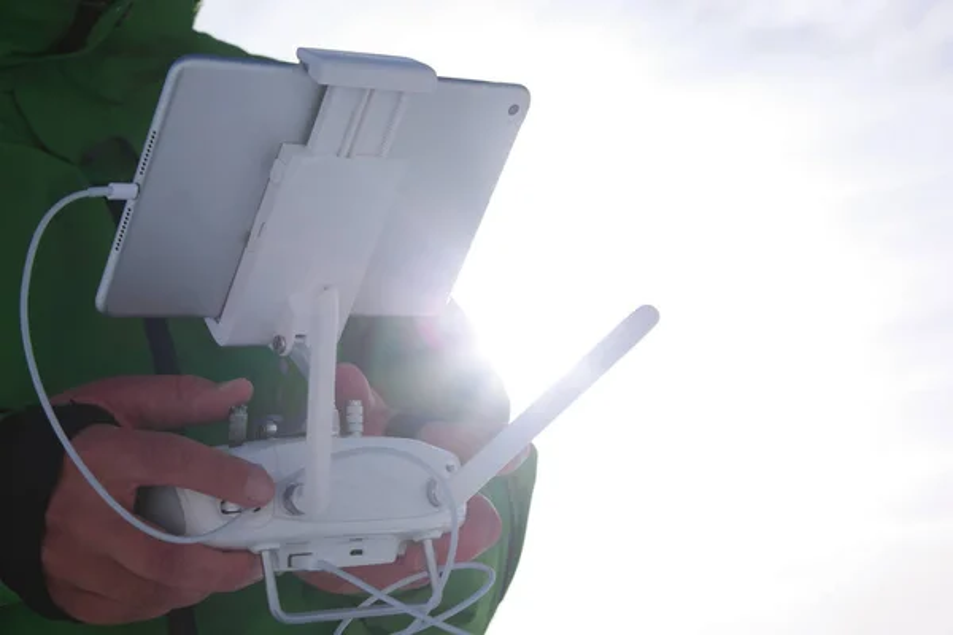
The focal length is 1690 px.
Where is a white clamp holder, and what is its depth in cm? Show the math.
Location: (321, 229)
Opposite edges: (302, 508), (362, 54)
Size in the image = √((362 − 302)² + (508 − 54)²) = 458 px
Actual size ≈ 26.3 cm
Depth = focal length × actual size / size in the image = 1690 × 26.3 / 458 = 97.0 cm
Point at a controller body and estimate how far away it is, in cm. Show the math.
Location: (350, 516)
Opposite edges: (150, 519), (464, 504)
Size in the image = √((464 − 150)² + (519 − 504)²) = 314 px
Actual size ≈ 17.6 cm
Depth = focal length × actual size / size in the image = 1690 × 17.6 / 314 = 94.7 cm
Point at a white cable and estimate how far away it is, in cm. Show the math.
Location: (191, 540)
Opposite edges: (24, 288), (462, 631)
Size in the image = √((462 − 24)² + (631 − 288)²) = 556 px
Actual size ≈ 31.0 cm
Depth = focal length × actual size / size in the image = 1690 × 31.0 / 556 = 94.2 cm
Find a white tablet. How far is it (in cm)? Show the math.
Location: (237, 165)
Opposite edges: (126, 210), (507, 156)
Size in the image = √((507 − 126)² + (210 − 156)²) = 385 px
Actual size ≈ 22.3 cm
Depth = focal length × actual size / size in the image = 1690 × 22.3 / 385 = 97.9 cm
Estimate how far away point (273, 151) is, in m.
0.947
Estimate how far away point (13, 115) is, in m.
1.120
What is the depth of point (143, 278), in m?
0.985
